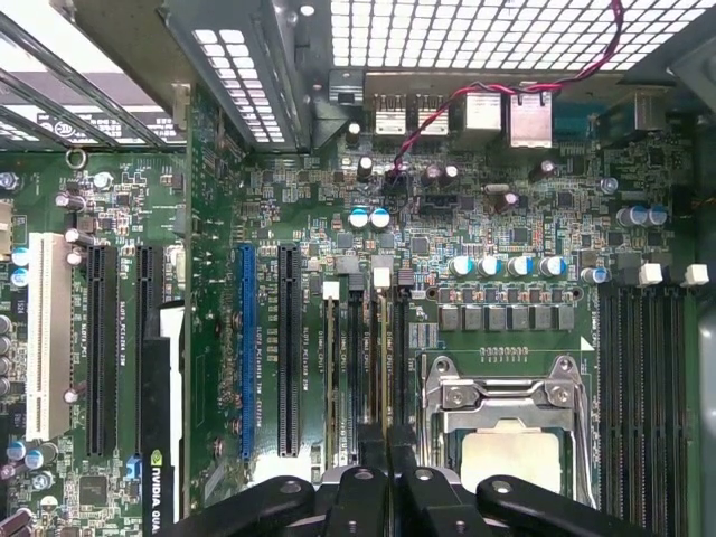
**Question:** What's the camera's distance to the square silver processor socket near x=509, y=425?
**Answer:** 19 cm from the camera.

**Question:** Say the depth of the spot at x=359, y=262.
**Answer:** I'd say 20 cm.

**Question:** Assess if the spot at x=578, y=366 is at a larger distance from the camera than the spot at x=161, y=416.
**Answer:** Yes.

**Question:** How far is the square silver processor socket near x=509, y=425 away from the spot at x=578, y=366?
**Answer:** approx 4 cm

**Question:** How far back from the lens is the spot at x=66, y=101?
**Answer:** 15 cm, roughly.

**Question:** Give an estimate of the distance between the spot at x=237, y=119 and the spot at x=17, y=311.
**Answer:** My estimate is 13 cm.

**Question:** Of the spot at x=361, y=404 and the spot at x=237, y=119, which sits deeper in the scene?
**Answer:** It would be the spot at x=361, y=404.

